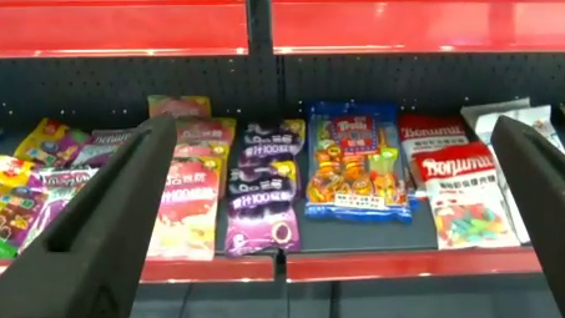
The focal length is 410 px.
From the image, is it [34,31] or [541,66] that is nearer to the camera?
[34,31]

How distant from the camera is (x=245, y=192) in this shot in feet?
2.148

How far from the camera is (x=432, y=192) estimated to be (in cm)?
62.1

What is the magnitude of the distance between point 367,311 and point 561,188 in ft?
3.017

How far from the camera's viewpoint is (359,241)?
23.73 inches

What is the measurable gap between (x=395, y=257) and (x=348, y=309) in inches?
15.70

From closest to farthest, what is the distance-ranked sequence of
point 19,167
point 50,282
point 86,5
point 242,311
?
point 50,282 < point 86,5 < point 19,167 < point 242,311

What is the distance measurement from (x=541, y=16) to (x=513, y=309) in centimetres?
87.4

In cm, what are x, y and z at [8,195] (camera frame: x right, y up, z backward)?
(-43.6, -5.7, -67.0)

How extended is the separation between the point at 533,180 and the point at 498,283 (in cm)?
100.1

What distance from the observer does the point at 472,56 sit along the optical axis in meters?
0.679

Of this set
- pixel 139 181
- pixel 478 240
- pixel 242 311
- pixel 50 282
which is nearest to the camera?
pixel 50 282

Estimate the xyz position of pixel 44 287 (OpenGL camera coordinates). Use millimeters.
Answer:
(-41, -22, -72)

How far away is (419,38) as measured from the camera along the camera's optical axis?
27.9 cm

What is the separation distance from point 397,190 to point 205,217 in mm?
299

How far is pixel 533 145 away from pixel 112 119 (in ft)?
2.627

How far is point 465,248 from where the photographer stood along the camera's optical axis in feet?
1.925

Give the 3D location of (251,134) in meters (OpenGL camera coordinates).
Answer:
(-0.054, 0.045, -0.734)

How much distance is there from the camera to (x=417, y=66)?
0.695m

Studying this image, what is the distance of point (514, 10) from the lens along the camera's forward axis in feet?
0.872

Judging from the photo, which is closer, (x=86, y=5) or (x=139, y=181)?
(x=139, y=181)

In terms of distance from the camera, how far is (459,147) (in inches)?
25.88

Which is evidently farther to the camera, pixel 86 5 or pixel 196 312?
pixel 196 312
